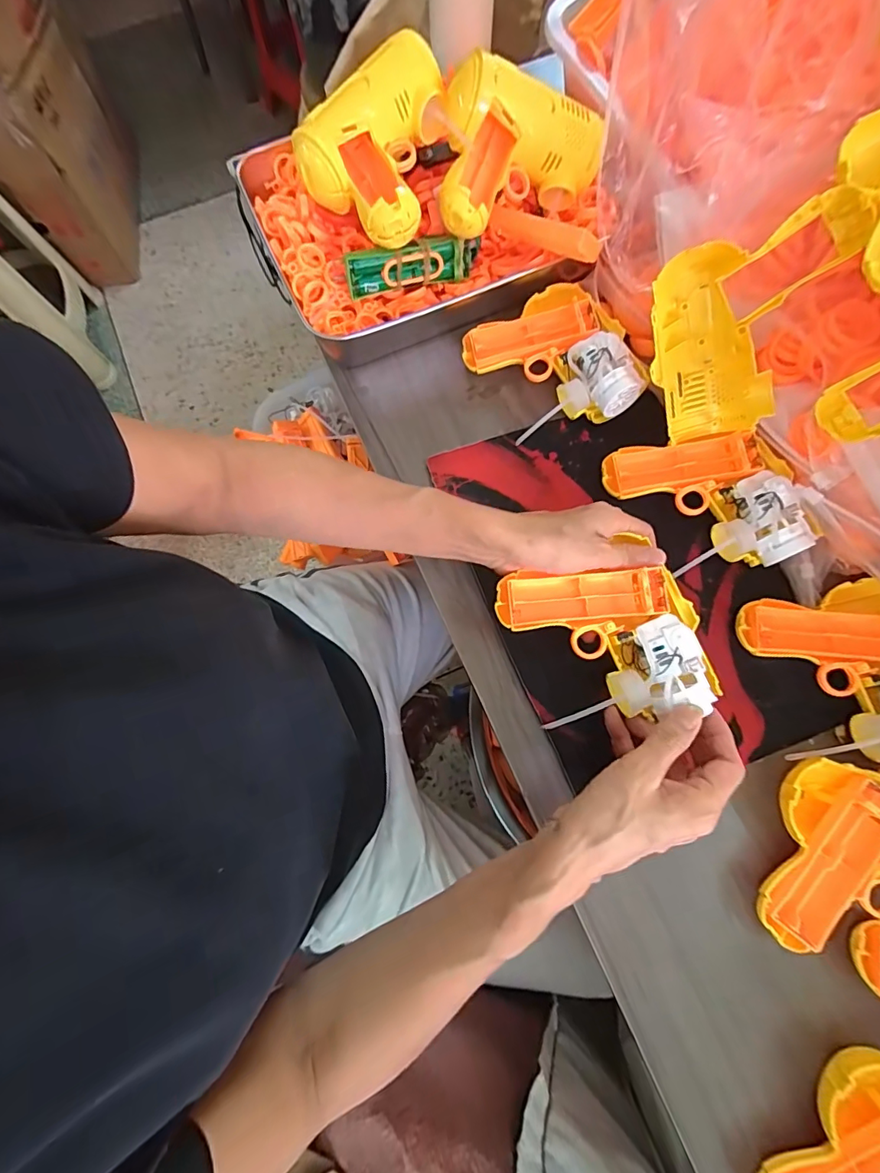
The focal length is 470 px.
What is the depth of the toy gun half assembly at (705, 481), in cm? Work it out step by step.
Edge pixels: (621, 449), (805, 551)
Actual size ~ 16.8 cm
Apparent size = sqrt((805 - 621)**2 + (551 - 449)**2) = 210 px
Distance from the camera = focal length * actual size / apparent size = 470 * 16.8 / 210 = 37.6 cm
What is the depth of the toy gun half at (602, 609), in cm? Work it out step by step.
Edge pixels: (496, 616), (698, 616)
Actual size ~ 14.2 cm
Apparent size = 698 - 496 = 202 px
Distance from the camera = focal length * actual size / apparent size = 470 * 14.2 / 202 = 33.0 cm
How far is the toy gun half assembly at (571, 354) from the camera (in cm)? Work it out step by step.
Edge pixels: (516, 442), (646, 371)
Actual size ~ 13.1 cm
Apparent size = sqrt((646 - 516)**2 + (442 - 371)**2) = 148 px
Distance from the camera = focal length * actual size / apparent size = 470 * 13.1 / 148 = 41.6 cm
